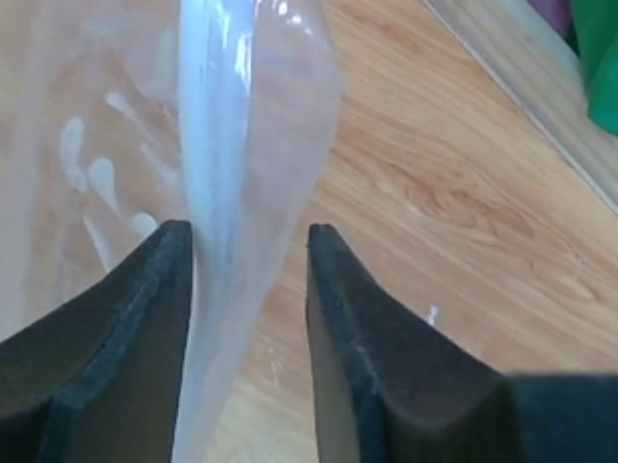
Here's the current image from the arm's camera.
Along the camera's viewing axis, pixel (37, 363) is eight centimetres out.
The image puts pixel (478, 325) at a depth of forty-five centimetres.
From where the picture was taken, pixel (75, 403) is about seven centimetres away.
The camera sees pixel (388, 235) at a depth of forty-four centimetres.
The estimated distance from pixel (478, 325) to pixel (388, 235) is seven centimetres.
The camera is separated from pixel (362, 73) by forty-six centimetres.
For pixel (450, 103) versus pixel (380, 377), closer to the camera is pixel (380, 377).
